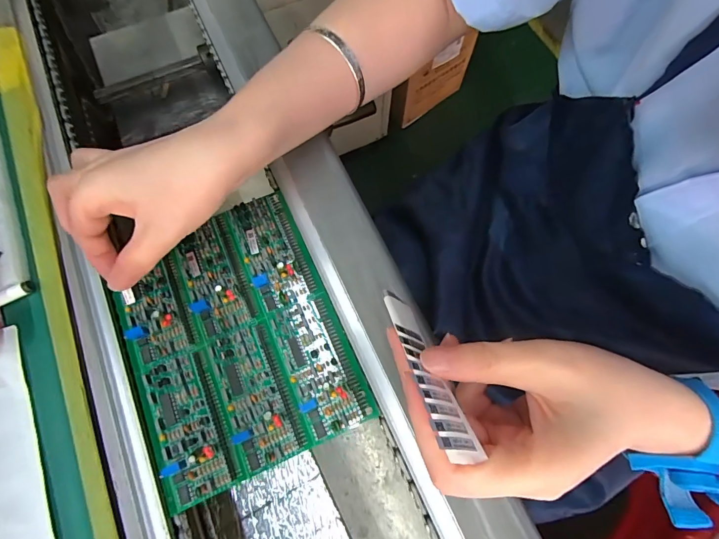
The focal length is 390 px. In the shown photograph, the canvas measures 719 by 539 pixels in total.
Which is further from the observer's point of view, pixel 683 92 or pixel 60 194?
pixel 60 194

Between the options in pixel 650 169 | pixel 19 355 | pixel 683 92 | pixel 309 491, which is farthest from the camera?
pixel 309 491

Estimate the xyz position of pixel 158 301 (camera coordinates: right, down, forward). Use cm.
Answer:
(-12.9, 2.1, 24.8)

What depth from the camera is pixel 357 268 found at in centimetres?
24.4

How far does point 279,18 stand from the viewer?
2.106 ft

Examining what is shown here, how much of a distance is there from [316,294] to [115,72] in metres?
0.401

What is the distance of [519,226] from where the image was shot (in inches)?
15.00

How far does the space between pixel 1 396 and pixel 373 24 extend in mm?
312

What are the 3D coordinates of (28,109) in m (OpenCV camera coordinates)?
(-0.247, -0.119, 0.287)

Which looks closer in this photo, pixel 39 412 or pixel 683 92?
pixel 683 92

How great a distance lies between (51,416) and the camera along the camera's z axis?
8.63 inches

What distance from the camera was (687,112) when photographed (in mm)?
188

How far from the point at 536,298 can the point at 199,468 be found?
32.0 centimetres

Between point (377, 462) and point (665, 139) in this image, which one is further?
point (377, 462)

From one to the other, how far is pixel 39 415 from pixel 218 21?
30.3cm

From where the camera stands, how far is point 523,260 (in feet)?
1.258

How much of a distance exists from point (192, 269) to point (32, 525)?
15.6cm

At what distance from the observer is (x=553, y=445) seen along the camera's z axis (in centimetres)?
14.6

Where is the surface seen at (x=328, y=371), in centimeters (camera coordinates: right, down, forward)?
(-1.9, 6.3, 23.7)

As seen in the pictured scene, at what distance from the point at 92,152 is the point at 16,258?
0.082 meters

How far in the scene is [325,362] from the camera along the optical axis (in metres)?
0.239

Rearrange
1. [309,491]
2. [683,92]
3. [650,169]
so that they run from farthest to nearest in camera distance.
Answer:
[309,491] → [650,169] → [683,92]

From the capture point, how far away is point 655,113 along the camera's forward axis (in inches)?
8.07
